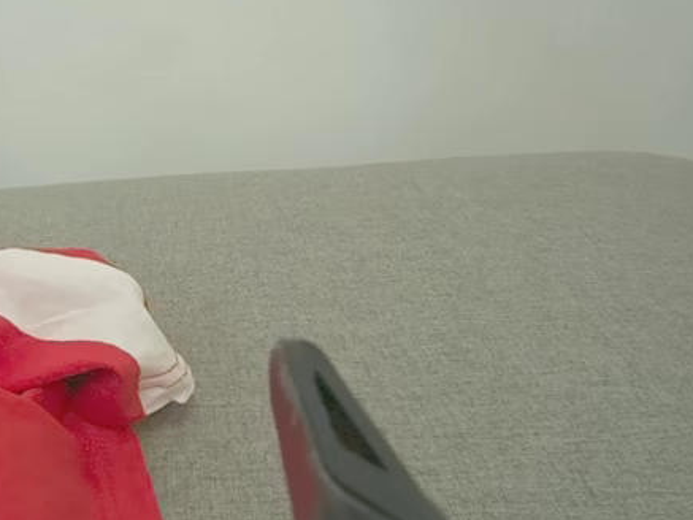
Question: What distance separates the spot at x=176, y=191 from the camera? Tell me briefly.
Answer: Close to 463 millimeters.

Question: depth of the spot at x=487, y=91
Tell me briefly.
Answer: About 689 millimeters.

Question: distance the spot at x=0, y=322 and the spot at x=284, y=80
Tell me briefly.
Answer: roughly 446 millimeters

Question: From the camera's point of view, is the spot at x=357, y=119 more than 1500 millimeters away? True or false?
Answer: false

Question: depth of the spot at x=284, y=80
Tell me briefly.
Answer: Estimated at 649 millimeters.

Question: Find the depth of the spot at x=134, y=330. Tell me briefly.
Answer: Estimated at 250 millimeters.

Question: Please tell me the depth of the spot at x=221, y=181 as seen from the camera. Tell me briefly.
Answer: The camera is 476 millimeters from the spot at x=221, y=181.

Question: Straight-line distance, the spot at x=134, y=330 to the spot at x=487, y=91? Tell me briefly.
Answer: About 498 millimeters.

